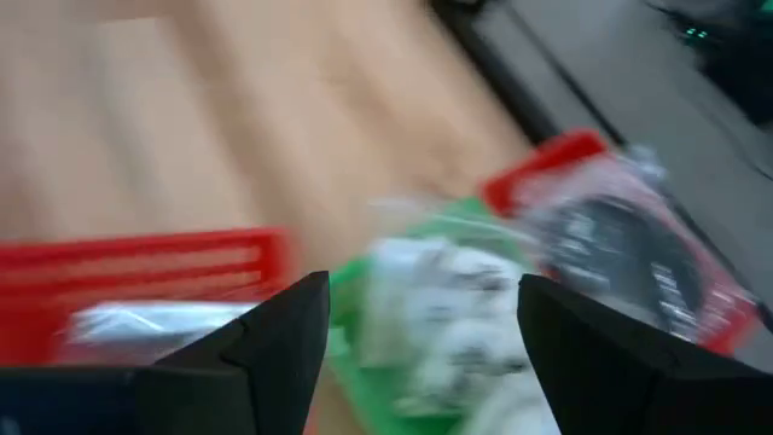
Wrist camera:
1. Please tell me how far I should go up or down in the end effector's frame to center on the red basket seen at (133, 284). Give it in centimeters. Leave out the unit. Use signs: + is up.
-3.5
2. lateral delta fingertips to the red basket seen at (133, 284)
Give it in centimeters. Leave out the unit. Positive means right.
-12.8
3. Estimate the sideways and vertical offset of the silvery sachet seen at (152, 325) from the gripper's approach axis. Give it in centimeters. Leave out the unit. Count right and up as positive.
-12.5, -5.8
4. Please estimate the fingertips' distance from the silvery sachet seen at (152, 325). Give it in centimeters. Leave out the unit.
15.1
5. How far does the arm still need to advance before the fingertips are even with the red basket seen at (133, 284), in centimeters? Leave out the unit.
6.2
